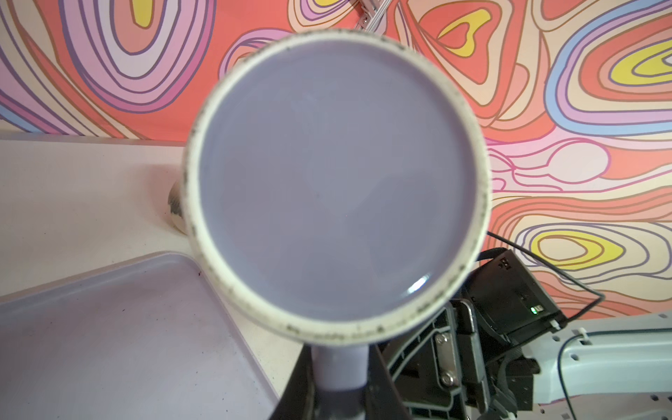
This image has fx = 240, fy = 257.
Query: How much distance separates the camera from the point at <617, 287>? Roughly is fine.
Result: 50 cm.
Query: For this image, is the camera closer to the point at <109, 336> or not, when compared with the point at <381, 102>?
Result: No.
Query: Quick one: depth of the point at <102, 299>? Roughly is fine.
Result: 26 cm.
Query: So which is further, the point at <97, 285> or the point at <111, 224>?
Result: The point at <111, 224>.
Query: What's the range from the camera to the point at <492, 76>? Roughly is fine.
Result: 54 cm.
Query: I need the actual distance from the point at <381, 102> to the point at <97, 285>, not the on-screen one. Roughly is fine.
Result: 37 cm.
Query: How far from the point at <111, 224> is the point at <617, 287>? Roughly is fine.
Result: 93 cm.
